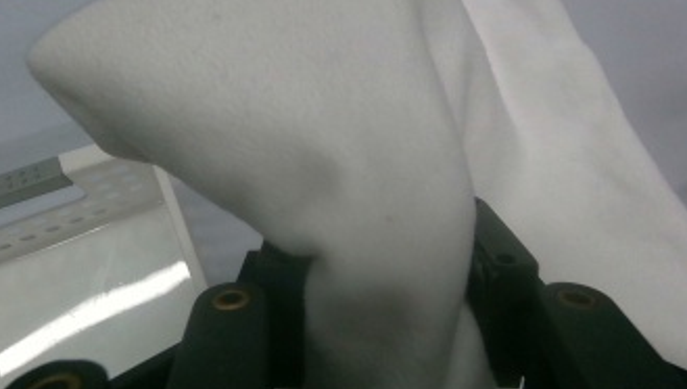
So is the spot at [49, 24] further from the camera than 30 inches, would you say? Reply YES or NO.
NO
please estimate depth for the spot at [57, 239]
10.8 inches
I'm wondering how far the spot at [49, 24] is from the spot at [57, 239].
6.1 inches
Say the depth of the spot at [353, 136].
3.1 inches
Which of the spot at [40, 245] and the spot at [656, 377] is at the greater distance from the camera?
The spot at [40, 245]
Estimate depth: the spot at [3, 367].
10.1 inches
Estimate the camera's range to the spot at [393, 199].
3.1 inches
